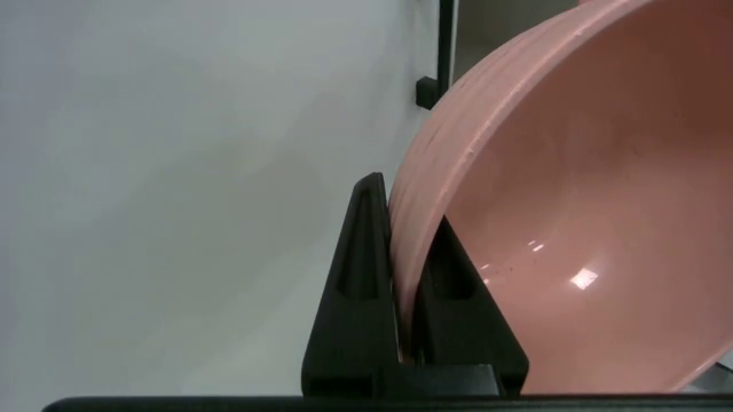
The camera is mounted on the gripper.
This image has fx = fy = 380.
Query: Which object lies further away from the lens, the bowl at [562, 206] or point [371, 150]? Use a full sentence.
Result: Between the bowl at [562, 206] and point [371, 150], the one lying at greater depth is point [371, 150].
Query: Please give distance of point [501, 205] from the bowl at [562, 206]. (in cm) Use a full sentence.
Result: A straight line from point [501, 205] to the bowl at [562, 206] would be 3.1 cm long.
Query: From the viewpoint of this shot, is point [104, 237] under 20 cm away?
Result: yes
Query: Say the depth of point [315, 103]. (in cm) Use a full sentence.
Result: Point [315, 103] lies at roughly 20.1 cm from the camera.
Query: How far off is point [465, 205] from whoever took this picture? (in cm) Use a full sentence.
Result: Point [465, 205] has a depth from the camera of 14.3 cm.
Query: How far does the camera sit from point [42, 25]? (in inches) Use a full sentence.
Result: Point [42, 25] has a depth from the camera of 4.5 in.
